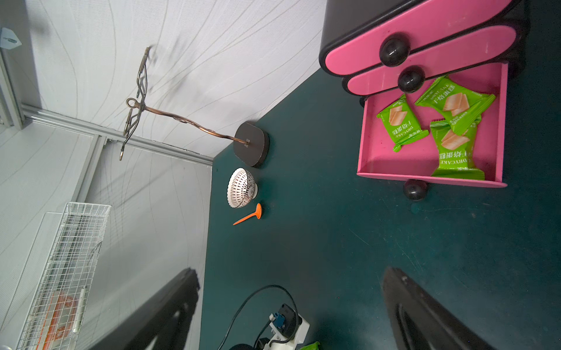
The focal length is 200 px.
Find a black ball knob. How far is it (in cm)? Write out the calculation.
Location: (412, 77)
Edge pixels: (403, 70), (419, 88)
Apparent span = sqrt((419 - 403)**2 + (88 - 70)**2) = 24 px
Real span ~ 2.9 cm
Depth = focal length * real span / apparent span = 200 * 2.9 / 24 = 24.2 cm
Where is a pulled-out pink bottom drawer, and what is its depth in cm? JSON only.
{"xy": [412, 163], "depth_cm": 31.2}
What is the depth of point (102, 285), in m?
0.605
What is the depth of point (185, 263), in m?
0.760
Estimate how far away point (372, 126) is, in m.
0.359
